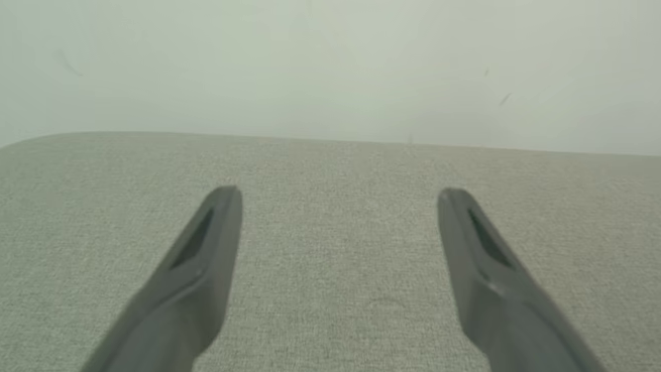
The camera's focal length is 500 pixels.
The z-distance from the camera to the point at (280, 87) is 67.0 centimeters.
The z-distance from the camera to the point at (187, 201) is 38.6 centimeters.
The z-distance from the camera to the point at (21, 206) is 38.5 centimeters.
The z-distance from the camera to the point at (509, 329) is 8.1 centimeters.
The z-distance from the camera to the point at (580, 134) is 71.1 centimeters.
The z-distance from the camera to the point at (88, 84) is 66.6 centimeters.
